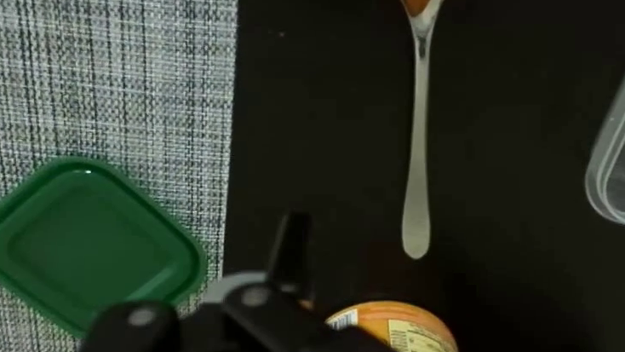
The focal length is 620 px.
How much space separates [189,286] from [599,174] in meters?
0.20

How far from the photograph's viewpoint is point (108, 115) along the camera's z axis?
27.7 centimetres

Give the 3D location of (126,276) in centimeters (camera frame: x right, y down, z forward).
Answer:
(-9.0, 4.9, 31.3)

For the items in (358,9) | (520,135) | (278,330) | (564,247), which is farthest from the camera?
(564,247)

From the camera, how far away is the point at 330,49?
0.26 meters

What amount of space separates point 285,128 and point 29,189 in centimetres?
11.8

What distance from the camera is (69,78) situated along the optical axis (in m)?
0.27

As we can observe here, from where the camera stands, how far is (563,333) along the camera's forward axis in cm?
32.7

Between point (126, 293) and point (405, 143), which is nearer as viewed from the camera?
point (405, 143)

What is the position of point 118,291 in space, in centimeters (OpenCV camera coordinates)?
(-9.5, 5.7, 31.8)

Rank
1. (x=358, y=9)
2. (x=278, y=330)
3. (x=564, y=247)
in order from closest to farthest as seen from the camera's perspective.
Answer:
(x=278, y=330), (x=358, y=9), (x=564, y=247)

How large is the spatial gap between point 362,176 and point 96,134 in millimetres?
119

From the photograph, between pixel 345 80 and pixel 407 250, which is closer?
pixel 345 80

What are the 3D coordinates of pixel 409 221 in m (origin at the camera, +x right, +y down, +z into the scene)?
(0.046, 0.021, 0.294)

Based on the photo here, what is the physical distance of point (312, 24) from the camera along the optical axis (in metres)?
0.25

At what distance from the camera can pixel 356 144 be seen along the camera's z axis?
10.98 inches

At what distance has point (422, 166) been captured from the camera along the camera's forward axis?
28.1cm

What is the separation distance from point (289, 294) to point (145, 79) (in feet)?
0.56

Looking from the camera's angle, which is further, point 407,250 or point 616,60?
point 407,250

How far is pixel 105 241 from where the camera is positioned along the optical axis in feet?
1.00

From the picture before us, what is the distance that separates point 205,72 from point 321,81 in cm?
4.8

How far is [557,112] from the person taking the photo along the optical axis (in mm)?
267

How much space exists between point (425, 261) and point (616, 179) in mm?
97
